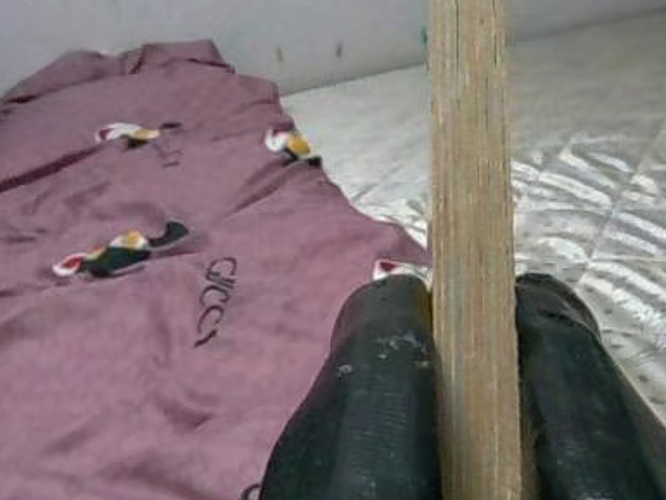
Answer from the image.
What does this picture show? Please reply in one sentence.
Two black gripper fingers are on either side of an upright piece of wood, with a wrinkled mauve cloth printed with colorful motifs spread over a pale patterned floor.
What's the camera depth reading for the surface at 654,305? Round it.
~45 cm
Taking the point located at 471,199 as the closer one, how much farther is the surface at 187,111? Round it.
~107 cm
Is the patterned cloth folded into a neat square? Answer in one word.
No
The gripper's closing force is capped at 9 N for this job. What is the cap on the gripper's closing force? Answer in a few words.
9 N
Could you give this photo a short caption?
Wooden bar above a rumpled cloth
